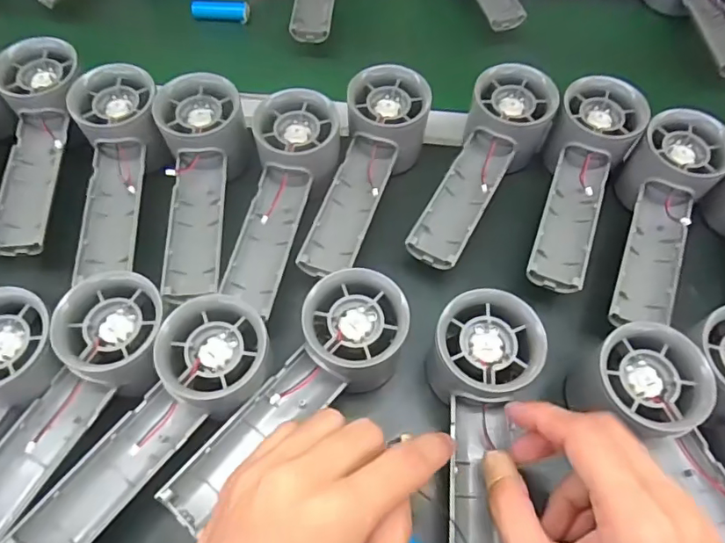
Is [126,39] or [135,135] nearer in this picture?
[135,135]

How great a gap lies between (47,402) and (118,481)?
5.9cm

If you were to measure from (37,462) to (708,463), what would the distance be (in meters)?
0.35

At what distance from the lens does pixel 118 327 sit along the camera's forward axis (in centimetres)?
28.8

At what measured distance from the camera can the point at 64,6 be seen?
0.49 meters

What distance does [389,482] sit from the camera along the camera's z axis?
0.20 metres

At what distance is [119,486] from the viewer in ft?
0.89

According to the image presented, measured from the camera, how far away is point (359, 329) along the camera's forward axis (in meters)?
0.29

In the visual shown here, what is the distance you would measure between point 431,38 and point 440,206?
0.30 meters

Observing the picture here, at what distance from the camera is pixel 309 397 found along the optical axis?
0.965 ft

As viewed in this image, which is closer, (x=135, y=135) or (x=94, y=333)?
(x=94, y=333)

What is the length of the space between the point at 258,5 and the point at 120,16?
0.464 ft

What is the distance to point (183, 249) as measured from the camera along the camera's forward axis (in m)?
0.33

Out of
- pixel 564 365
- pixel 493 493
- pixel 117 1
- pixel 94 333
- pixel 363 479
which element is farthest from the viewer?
pixel 117 1

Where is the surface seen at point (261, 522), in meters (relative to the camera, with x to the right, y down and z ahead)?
(-0.037, 0.091, 0.189)

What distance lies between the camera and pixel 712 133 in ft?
1.14

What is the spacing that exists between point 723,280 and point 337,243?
260 mm

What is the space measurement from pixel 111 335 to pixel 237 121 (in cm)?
16.5

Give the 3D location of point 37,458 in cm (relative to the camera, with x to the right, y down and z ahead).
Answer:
(-17.2, 9.9, 27.6)

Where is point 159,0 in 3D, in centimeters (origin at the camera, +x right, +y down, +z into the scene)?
(-20.4, -27.3, 52.5)

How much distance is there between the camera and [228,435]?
0.908 feet

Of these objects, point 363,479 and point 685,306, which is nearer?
point 363,479

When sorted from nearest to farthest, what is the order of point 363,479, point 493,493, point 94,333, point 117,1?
point 363,479 < point 493,493 < point 94,333 < point 117,1
